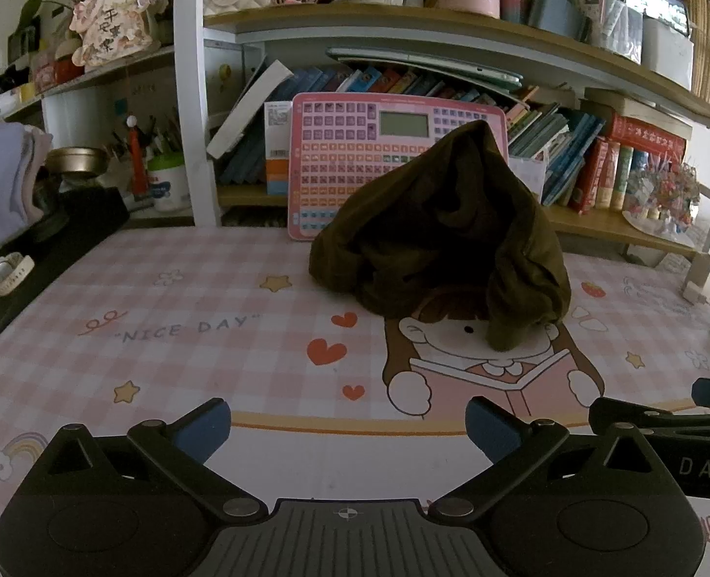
Operator: Find the pink checked tabletop. Give the pixel, then the depth in inches.
Robot: (153, 318), 13.2 inches
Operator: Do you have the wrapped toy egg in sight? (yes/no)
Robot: No
Operator: From where this photo was taken, how far away is the pink checked mat at (178, 328), in inches? Digits only.
Robot: 12.8
Operator: Tell me how far into the scene pixel (390, 419) sits, measured from the camera. Use inches. Digits only.
Robot: 9.6
Operator: I want the one farther from the camera, the crumpled dark olive garment at (446, 230) or pixel (172, 71).
Robot: pixel (172, 71)
Operator: What depth does the camera see pixel (657, 365) at, in inches? Digits only.
Robot: 11.2
Operator: Estimate the distance that separates the pink keyboard toy at (348, 162) and pixel (431, 36). Use inches. Digits only.
Robot: 10.5
